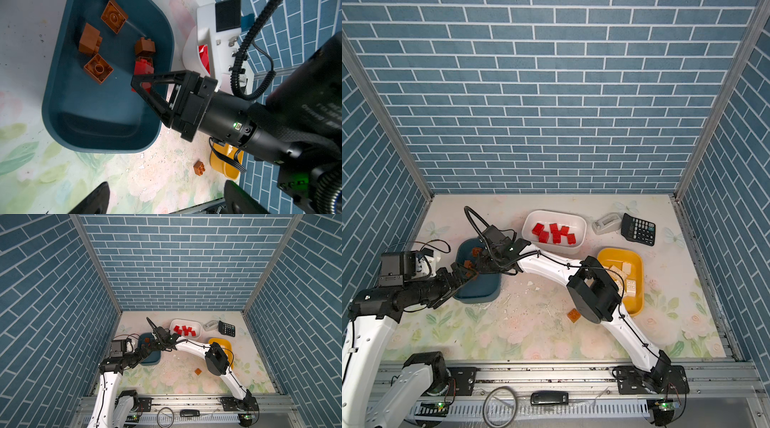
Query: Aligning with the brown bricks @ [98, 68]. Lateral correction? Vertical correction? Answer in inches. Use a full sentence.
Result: The in-plane displacement between the gripper axis and the brown bricks @ [98, 68] amounts to 4.4 inches left and 2.6 inches up.
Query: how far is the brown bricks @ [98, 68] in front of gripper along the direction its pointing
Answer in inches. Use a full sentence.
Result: The remaining forward travel before the fingers are even with the brown bricks @ [98, 68] is 6.1 inches.
